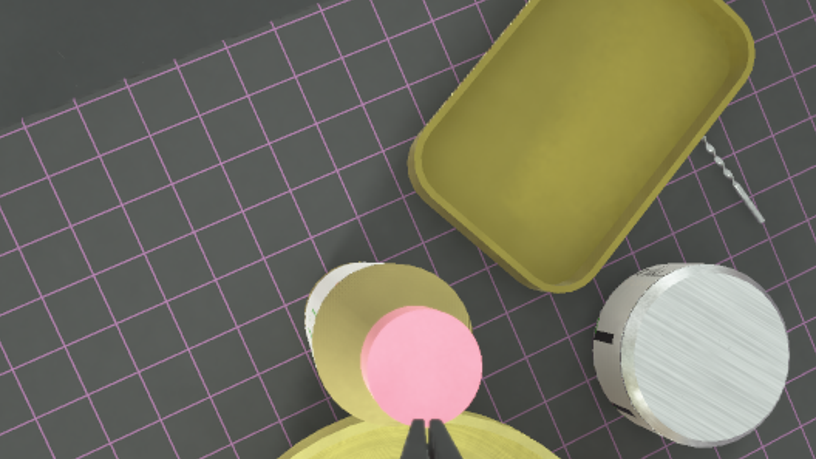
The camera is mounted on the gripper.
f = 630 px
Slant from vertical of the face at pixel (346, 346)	25 degrees
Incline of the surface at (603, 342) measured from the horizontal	90 degrees
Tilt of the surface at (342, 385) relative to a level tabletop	65 degrees
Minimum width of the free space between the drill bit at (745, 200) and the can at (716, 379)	4 cm
